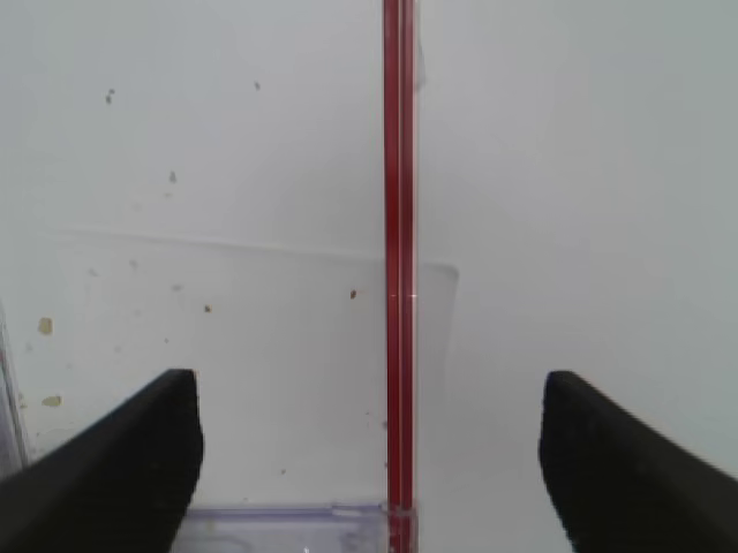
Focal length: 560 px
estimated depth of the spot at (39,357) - 23.0 cm
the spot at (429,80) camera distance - 20.3 cm
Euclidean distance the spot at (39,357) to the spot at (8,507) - 18.4 cm
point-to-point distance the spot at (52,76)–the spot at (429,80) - 13.5 cm
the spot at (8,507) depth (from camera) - 7.0 cm
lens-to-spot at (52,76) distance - 20.3 cm
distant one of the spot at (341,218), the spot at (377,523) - the spot at (377,523)
